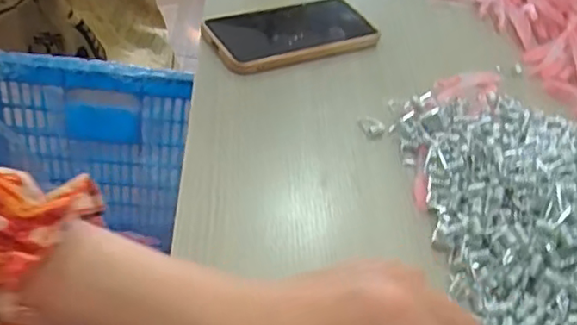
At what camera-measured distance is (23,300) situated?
287 mm

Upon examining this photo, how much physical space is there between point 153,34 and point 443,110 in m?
1.157

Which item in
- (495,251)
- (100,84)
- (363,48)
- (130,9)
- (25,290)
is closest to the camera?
(25,290)

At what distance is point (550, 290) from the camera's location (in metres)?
0.376

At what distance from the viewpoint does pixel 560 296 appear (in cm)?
37.3

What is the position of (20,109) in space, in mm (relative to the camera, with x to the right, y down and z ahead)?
(-447, -88, 1044)

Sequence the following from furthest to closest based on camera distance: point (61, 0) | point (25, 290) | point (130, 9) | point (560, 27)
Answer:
1. point (130, 9)
2. point (61, 0)
3. point (560, 27)
4. point (25, 290)

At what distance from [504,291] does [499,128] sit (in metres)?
0.137

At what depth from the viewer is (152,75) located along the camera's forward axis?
1033 mm

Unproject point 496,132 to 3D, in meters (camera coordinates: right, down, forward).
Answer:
(0.156, -0.023, 0.458)

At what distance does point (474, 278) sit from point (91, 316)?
0.233m

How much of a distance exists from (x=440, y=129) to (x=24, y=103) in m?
0.788

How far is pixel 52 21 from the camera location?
1.266 m

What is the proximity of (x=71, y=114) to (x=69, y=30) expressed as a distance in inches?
11.81

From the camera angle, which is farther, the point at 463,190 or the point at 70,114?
the point at 70,114

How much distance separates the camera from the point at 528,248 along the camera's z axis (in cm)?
38.8

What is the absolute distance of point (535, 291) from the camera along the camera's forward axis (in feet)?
1.242

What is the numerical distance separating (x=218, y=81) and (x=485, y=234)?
0.233 metres

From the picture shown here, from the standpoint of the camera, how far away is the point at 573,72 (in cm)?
59.3

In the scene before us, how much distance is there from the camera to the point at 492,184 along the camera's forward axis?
42.1cm

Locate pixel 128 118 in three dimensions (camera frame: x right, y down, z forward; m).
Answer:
(-0.277, -0.076, 1.080)

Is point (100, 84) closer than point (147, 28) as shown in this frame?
Yes

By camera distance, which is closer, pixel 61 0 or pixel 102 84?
pixel 102 84
